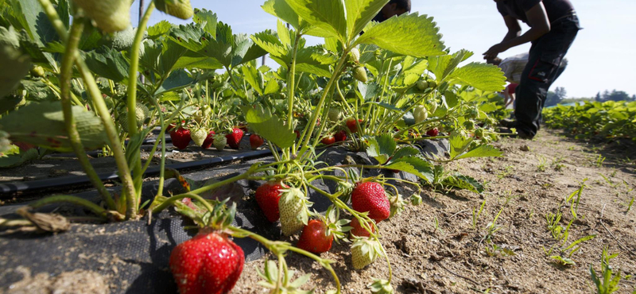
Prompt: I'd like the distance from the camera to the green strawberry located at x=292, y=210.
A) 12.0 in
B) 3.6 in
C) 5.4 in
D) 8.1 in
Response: A

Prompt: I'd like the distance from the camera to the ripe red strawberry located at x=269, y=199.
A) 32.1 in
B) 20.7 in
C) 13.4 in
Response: C

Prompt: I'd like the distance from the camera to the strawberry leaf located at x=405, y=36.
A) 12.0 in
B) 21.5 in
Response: A

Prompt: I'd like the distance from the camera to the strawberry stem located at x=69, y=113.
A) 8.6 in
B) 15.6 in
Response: A

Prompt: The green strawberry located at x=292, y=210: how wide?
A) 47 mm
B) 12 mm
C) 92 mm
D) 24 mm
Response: D

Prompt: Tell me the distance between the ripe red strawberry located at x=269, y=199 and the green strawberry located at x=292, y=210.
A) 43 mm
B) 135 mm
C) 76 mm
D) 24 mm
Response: A

